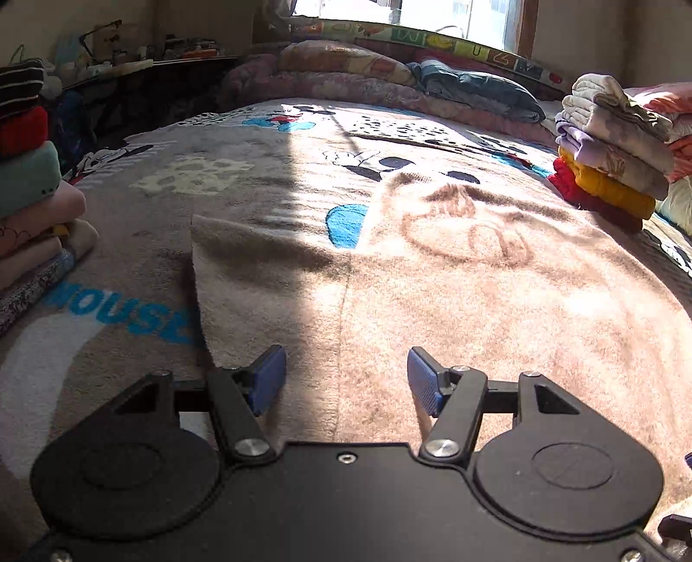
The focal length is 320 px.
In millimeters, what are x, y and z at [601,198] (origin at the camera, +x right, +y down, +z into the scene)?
(457, -145, 434)

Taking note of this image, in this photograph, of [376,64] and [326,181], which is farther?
[376,64]

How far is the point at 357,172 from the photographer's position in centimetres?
42.4

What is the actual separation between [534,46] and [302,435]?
2.013 meters

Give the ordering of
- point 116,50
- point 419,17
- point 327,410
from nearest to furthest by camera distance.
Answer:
1. point 327,410
2. point 116,50
3. point 419,17

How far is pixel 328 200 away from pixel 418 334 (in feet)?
0.650

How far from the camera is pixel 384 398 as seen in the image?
156 mm

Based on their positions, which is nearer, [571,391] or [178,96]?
[571,391]

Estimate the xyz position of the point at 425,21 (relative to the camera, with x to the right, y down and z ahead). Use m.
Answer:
(0.419, -1.382, 1.288)

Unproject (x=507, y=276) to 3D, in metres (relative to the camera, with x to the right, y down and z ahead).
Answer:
(0.130, -0.001, 0.240)

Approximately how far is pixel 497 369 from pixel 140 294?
0.774 feet

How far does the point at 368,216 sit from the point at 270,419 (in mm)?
202

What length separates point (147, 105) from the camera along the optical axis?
100.8cm

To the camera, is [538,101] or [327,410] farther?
[538,101]

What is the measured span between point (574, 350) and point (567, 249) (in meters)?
0.165

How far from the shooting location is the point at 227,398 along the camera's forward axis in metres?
0.079

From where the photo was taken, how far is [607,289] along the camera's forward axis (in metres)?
0.245

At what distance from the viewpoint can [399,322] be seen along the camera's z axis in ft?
0.638

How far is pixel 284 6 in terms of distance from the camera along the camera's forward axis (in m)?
1.144

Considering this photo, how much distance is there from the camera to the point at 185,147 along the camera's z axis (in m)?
0.488

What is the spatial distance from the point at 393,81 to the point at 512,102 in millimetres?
506

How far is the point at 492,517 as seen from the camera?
0.040 meters

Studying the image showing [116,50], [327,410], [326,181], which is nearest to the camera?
[327,410]
